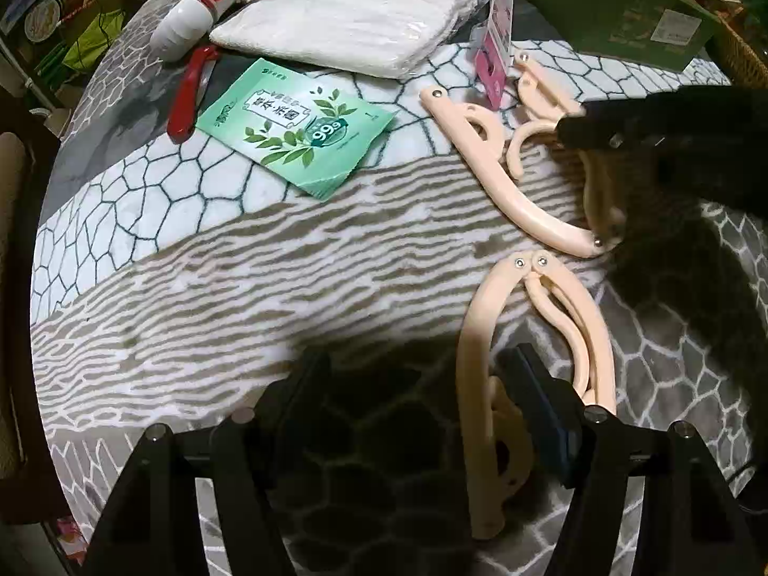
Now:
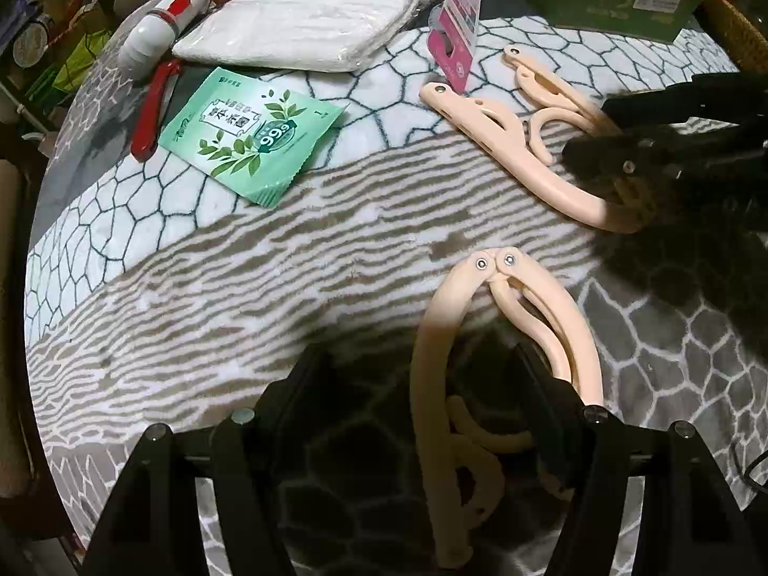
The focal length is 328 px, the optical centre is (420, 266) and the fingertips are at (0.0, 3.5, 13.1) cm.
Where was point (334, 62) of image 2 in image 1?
[384, 68]
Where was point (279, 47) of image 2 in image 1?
[327, 46]
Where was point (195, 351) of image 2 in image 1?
[239, 333]
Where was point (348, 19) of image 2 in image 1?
[395, 28]
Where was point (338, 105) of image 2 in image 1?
[387, 109]
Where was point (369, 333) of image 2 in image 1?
[419, 320]
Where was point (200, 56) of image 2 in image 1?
[242, 45]
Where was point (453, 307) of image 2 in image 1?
[494, 300]
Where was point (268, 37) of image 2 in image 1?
[315, 35]
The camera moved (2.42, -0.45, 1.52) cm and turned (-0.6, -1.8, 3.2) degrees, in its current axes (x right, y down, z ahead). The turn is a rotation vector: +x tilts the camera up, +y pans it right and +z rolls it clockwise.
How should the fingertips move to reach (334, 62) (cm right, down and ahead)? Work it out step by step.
Match in image 1: (384, 68)
Lens distortion: too large to triangulate
Depth by eye ≈ 14.4 cm
Right of the camera ≈ -4.6 cm
Down from the camera ≈ -10.7 cm
From the fingertips = (right, down, depth) - fingertips = (-4.6, -10.7, 14.4) - (0.0, 3.5, 13.1) = (-4.6, -14.2, 1.3) cm
Between the fingers? no
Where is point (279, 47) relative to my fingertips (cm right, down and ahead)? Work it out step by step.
Match in image 1: (327, 46)
Lens distortion: too large to triangulate
Depth by eye ≈ 14.8 cm
Right of the camera ≈ -8.3 cm
Down from the camera ≈ -12.9 cm
From the fingertips = (right, down, depth) - fingertips = (-8.3, -12.9, 14.8) - (0.0, 3.5, 13.1) = (-8.3, -16.4, 1.7) cm
Between the fingers? no
